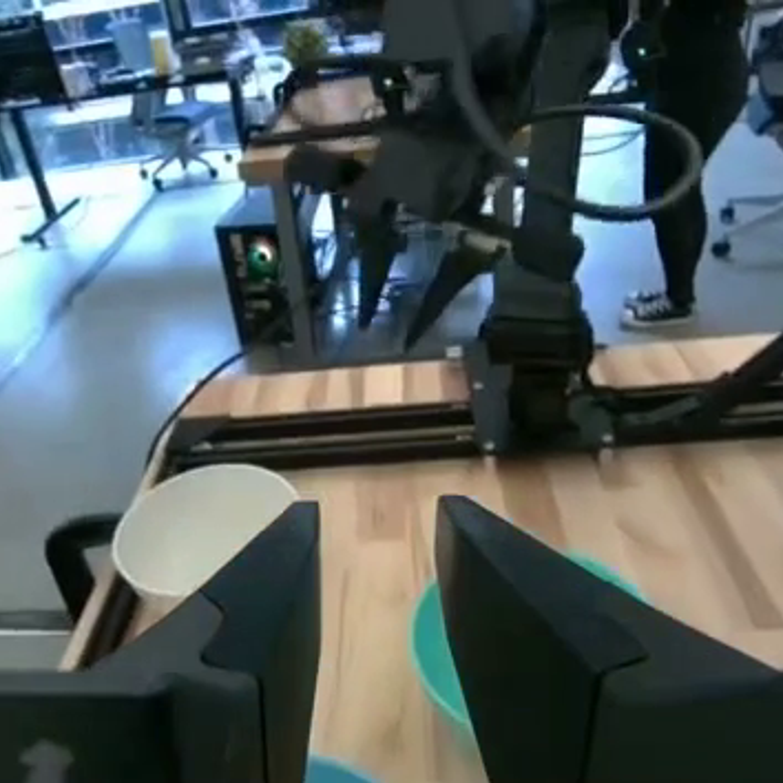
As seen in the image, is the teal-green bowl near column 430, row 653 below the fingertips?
yes

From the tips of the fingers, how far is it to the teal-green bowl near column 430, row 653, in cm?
37.6 cm

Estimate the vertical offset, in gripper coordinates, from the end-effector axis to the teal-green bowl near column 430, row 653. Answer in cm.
24.7 cm down

